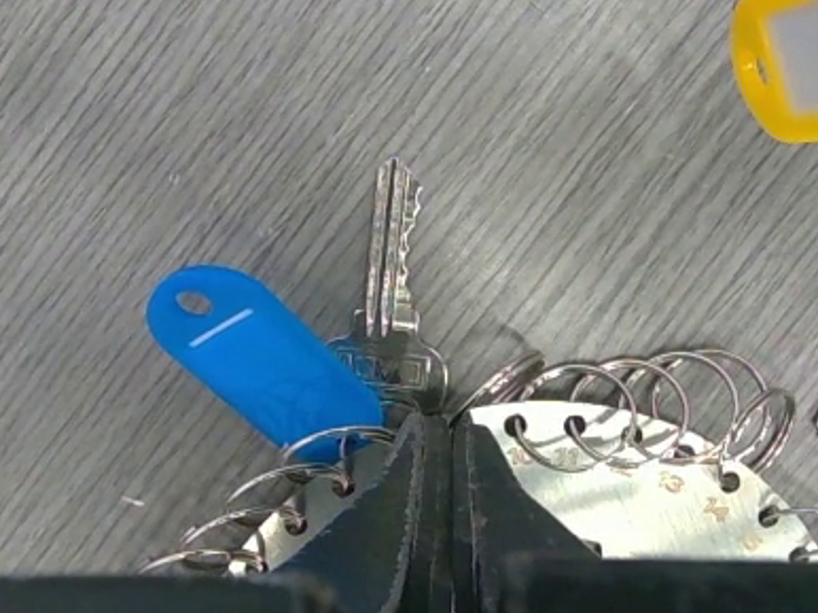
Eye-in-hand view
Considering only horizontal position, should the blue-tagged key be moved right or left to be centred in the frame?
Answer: Right.
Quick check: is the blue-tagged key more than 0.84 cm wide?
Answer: Yes.
